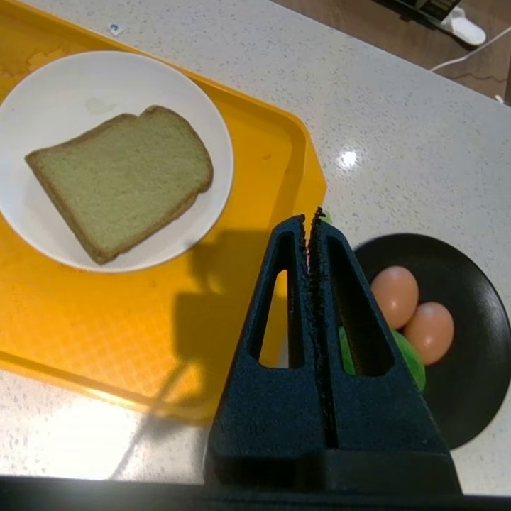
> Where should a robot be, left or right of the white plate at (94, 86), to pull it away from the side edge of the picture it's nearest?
Right
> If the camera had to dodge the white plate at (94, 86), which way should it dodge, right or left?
Right
